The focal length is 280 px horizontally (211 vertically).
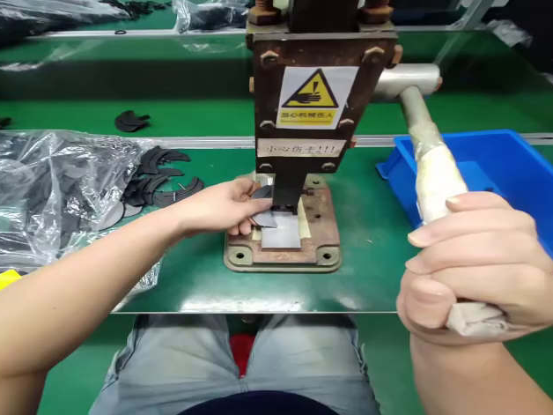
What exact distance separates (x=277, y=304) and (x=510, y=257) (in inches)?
11.36

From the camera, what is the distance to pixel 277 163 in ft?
0.891

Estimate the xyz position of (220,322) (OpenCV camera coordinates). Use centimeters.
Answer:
(-11.4, 31.4, 54.3)

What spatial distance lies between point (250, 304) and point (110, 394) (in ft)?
0.952

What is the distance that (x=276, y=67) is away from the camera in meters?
0.175

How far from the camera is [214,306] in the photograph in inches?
14.01

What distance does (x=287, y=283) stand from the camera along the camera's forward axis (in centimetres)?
39.0

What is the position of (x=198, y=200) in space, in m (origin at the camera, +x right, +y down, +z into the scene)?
(-0.088, -0.010, 0.308)

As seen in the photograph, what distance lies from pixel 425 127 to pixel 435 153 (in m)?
0.032

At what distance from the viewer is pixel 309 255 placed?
0.380 metres

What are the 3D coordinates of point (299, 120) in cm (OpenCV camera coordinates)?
(1.6, -8.5, 21.6)

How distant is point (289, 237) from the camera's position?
37.5cm

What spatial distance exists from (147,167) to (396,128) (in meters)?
0.874

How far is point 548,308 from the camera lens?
135 millimetres

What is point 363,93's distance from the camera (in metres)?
0.199

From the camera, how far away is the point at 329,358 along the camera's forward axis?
0.460 metres

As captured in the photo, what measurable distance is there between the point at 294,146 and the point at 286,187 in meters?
0.084
